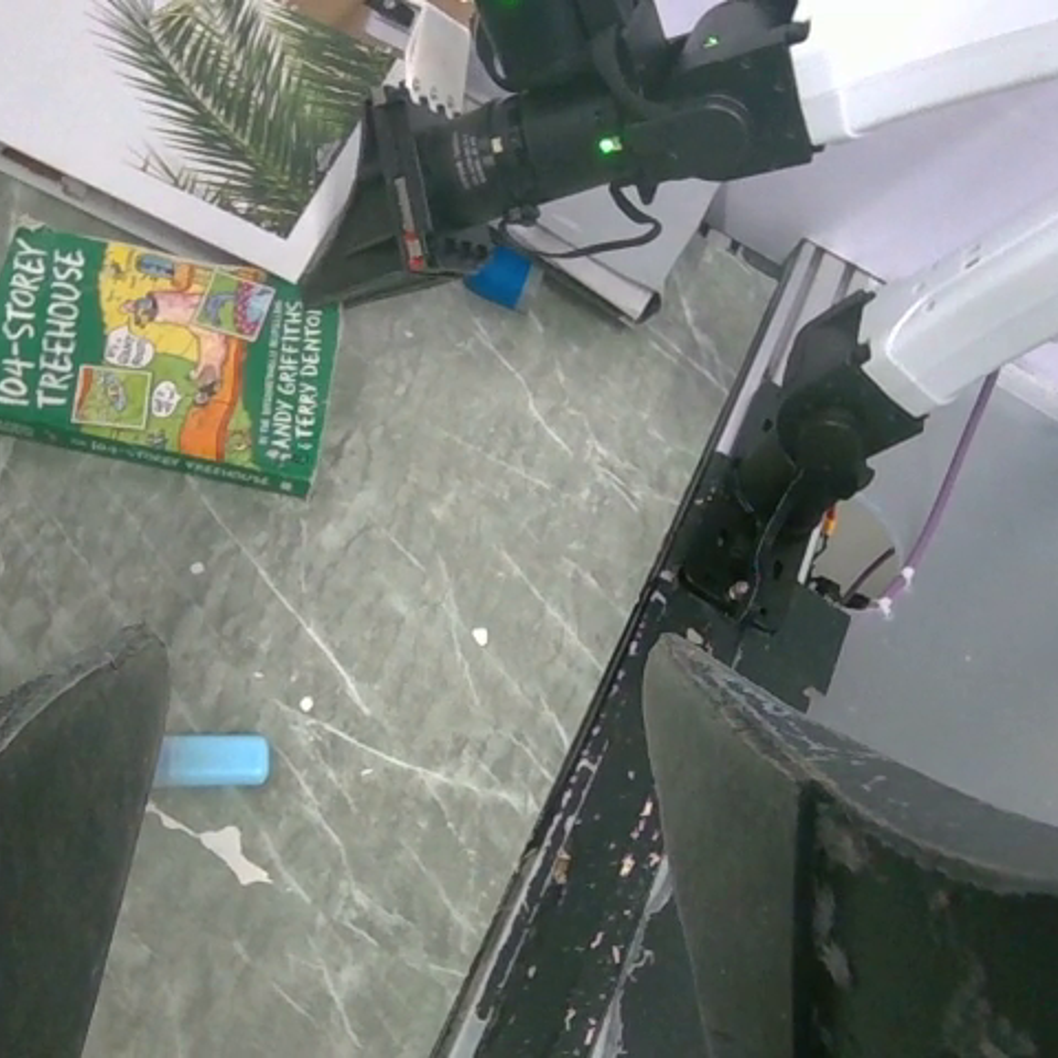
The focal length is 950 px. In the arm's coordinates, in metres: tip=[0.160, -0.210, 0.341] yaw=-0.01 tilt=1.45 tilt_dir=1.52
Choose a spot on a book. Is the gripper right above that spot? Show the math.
Book: pixel (150, 358)
Spot straight below the gripper: (231, 952)
Gap right in the picture ≈ -0.085 m
Gap up in the picture ≈ 0.305 m
Picture right, in the arm's axes = (cos(yaw), sin(yaw)) = (cos(-0.01), sin(-0.01)) = (1.000, -0.010)
Picture up, in the arm's axes = (-sin(yaw), cos(yaw)) = (0.010, 1.000)
Move = gap right × picture right + gap up × picture up = -0.085 × (1.000, -0.010) + 0.305 × (0.010, 1.000) = (-0.082, 0.306) m
Goal = tip + move = (0.160, -0.210) + (-0.082, 0.306) = (0.078, 0.096) m
Distance to move = √((-0.082)² + 0.306²) = 0.317 m
Lined up (within 0.02 m)? 0.317 ≥ 0.02, so no
